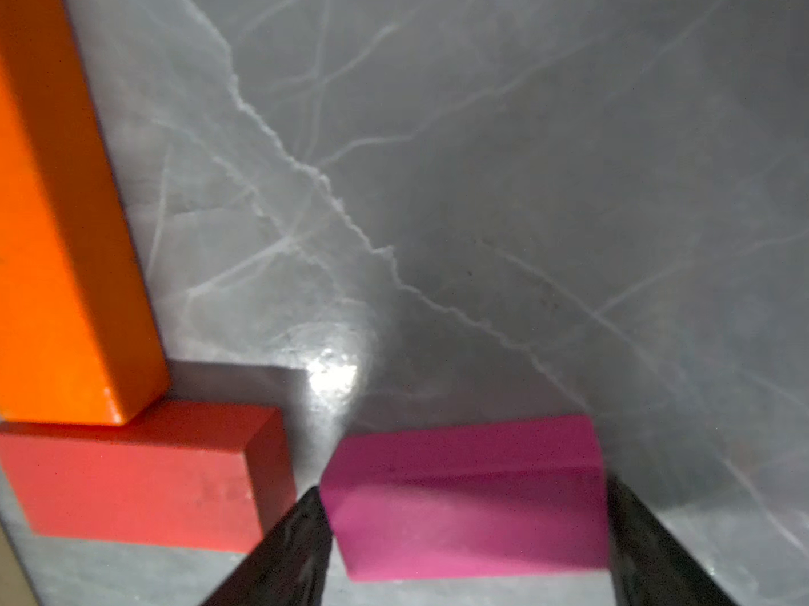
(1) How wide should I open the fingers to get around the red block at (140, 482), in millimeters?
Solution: 31 mm
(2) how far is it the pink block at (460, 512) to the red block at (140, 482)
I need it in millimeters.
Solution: 73 mm
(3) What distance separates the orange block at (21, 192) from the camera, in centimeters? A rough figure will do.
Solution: 7 cm
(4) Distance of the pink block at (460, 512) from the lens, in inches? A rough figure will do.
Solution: 3 in
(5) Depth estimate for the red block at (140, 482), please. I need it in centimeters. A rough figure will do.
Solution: 9 cm
